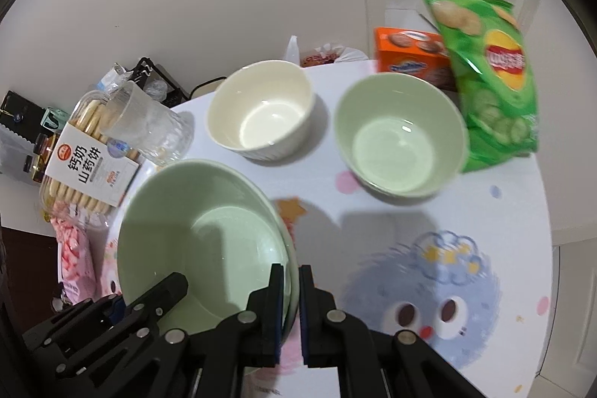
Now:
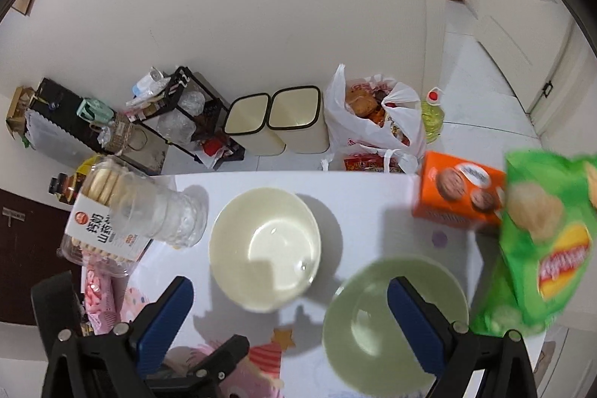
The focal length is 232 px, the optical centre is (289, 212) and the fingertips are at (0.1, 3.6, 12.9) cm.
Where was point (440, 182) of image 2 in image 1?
[391, 39]
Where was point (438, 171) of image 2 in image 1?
[388, 35]
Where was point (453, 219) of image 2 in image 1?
[411, 66]
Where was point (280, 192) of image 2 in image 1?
[270, 63]
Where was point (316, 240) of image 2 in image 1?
[305, 102]
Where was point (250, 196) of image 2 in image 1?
[241, 75]
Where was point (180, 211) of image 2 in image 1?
[167, 124]
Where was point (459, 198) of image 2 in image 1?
[409, 45]
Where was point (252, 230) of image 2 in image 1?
[243, 117]
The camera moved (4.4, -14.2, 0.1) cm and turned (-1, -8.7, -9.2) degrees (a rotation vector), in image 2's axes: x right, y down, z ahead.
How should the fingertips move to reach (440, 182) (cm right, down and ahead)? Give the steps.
Same point in image 1: (391, 39)
Lens distortion: too large to triangulate
Depth ≈ 15.4 cm
Right of the camera ≈ 11.9 cm
Down from the camera ≈ -2.4 cm
From the fingertips = (right, down, depth) - fingertips = (11.9, -2.4, 15.4) - (0.1, 3.6, 12.9) = (11.8, -6.0, 2.5) cm
Would closing now pinch that exact spot? no
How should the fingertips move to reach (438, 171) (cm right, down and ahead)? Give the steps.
Same point in image 1: (388, 35)
Lens distortion: too large to triangulate
Depth ≈ 15.5 cm
Right of the camera ≈ 11.9 cm
Down from the camera ≈ -3.3 cm
From the fingertips = (right, down, depth) - fingertips = (11.9, -3.3, 15.5) - (0.1, 3.6, 12.9) = (11.8, -6.9, 2.6) cm
Would closing now pinch that exact spot? no
